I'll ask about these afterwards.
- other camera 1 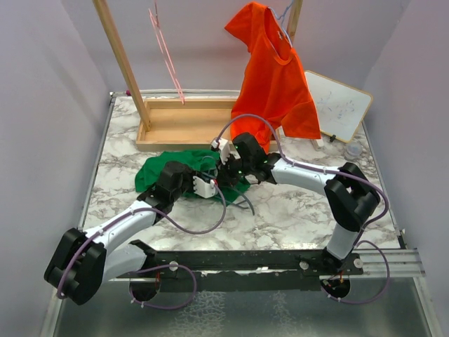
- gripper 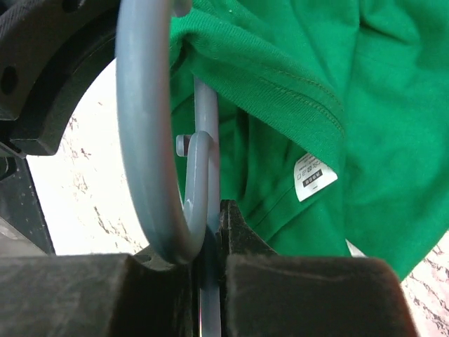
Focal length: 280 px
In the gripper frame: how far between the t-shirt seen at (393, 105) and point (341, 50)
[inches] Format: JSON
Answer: {"estimate_in": 2.1}
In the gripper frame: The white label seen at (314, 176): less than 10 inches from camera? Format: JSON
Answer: {"estimate": true}
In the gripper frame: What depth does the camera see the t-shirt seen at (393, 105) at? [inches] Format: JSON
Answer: {"estimate_in": 7.5}
